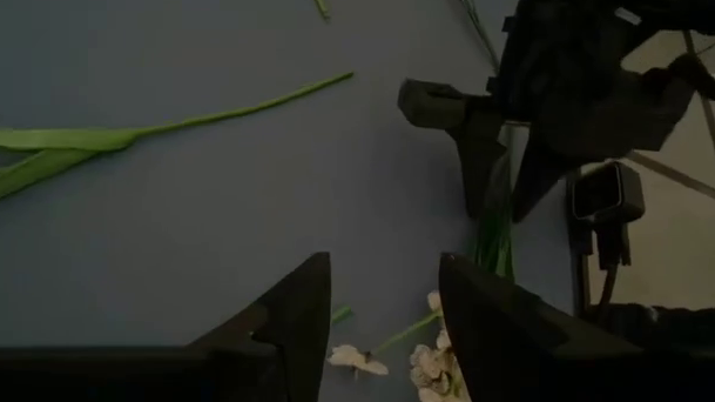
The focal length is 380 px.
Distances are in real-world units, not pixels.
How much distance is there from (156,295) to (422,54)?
313 millimetres

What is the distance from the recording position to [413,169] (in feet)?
1.026

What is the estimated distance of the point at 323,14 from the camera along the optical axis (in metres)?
0.358

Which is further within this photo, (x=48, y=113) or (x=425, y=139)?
(x=425, y=139)

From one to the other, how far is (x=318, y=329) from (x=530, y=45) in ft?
0.724

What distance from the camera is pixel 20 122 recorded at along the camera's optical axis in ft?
0.761

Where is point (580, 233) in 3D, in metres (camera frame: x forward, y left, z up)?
(0.330, -0.194, -0.028)

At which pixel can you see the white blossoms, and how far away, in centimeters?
[433,367], 23.7 centimeters

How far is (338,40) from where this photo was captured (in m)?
0.350

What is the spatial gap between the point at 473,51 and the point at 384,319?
0.303 metres

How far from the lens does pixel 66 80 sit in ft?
0.829

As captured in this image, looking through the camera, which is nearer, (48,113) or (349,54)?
(48,113)

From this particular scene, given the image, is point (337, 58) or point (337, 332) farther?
point (337, 58)

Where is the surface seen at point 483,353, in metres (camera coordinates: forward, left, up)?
(0.078, -0.026, -0.031)

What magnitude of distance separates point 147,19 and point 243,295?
9.04 inches

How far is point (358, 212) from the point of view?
0.918 feet

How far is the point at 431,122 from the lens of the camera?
0.251 meters

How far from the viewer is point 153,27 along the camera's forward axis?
29.3 cm
